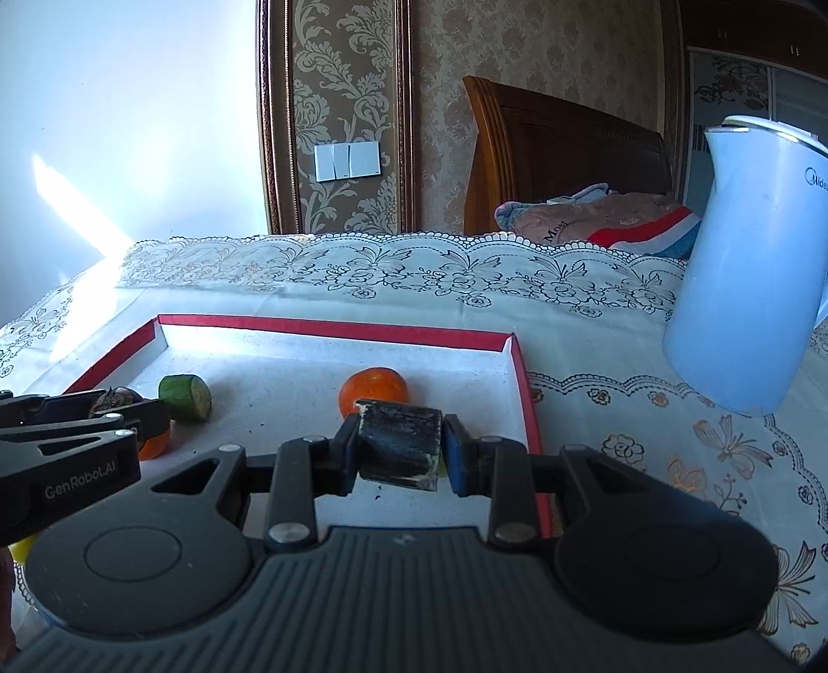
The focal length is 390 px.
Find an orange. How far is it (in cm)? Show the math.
Pixel: (383, 384)
Edge pixels: (338, 397), (405, 381)
Size in the image = sqrt((405 - 338)^2 + (397 - 381)^2) = 69 px
True size: about 4.2 cm
Distance from the camera = focal length * true size / size in the image = 390 * 4.2 / 69 = 23.7 cm
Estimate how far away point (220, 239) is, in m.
0.637
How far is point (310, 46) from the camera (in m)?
0.720
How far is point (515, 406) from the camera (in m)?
0.239
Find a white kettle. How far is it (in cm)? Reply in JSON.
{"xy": [714, 339], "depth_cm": 24.3}
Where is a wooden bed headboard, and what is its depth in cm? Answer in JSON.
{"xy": [542, 146], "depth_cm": 119.8}
